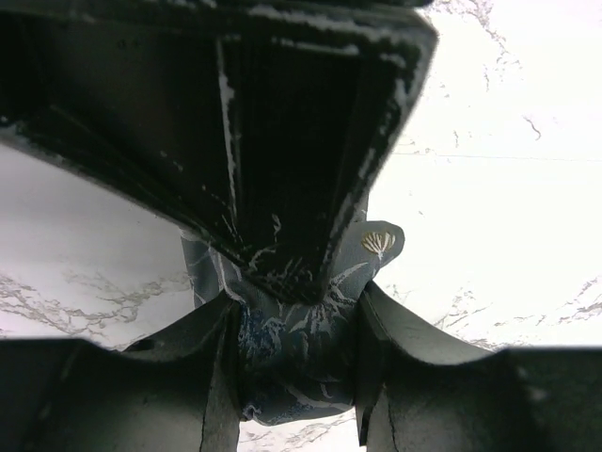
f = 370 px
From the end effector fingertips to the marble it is 0.09 m.
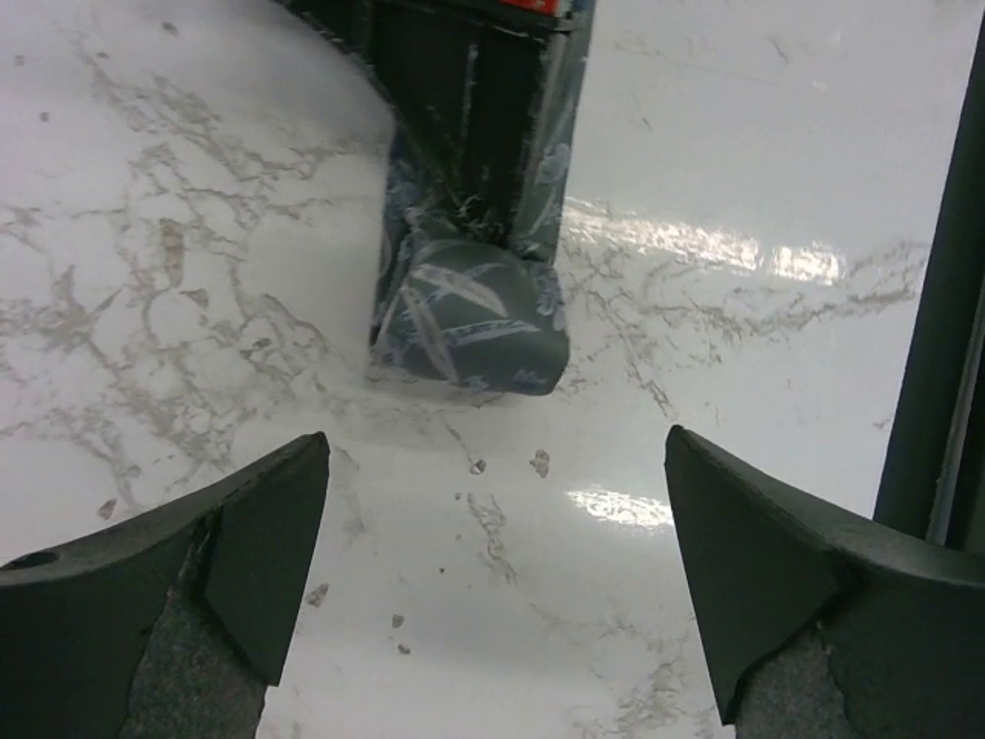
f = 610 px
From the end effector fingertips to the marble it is 0.18 m.
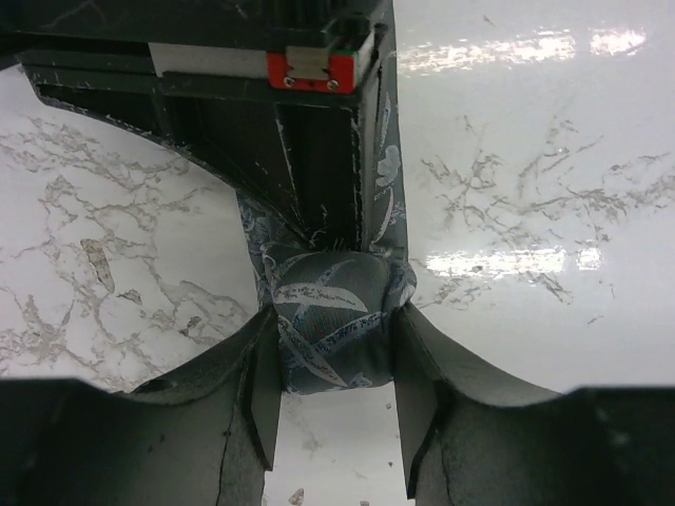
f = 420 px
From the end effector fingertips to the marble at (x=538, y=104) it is 0.11 m.
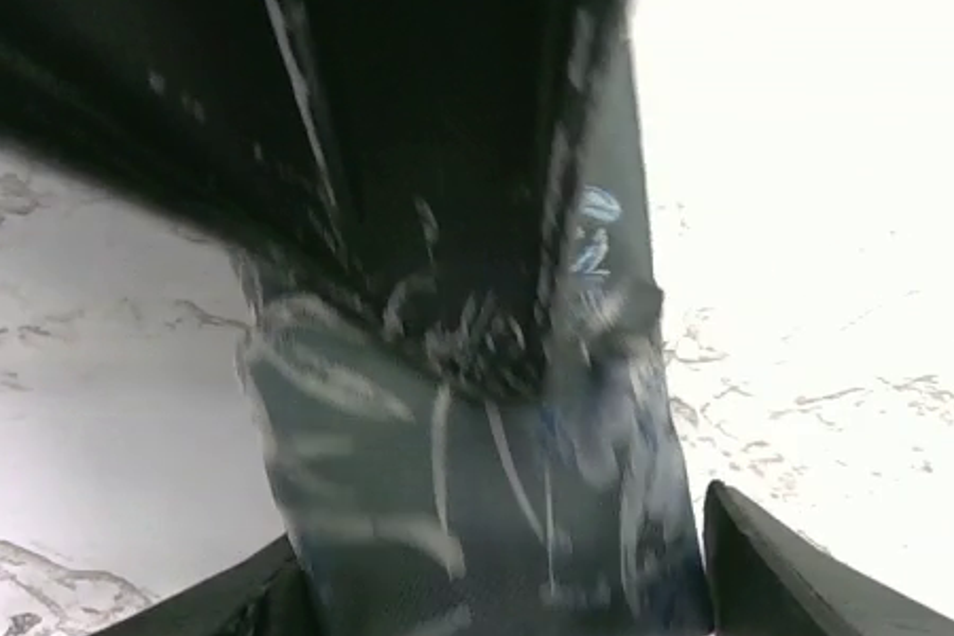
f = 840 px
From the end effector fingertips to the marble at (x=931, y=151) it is 0.09 m.
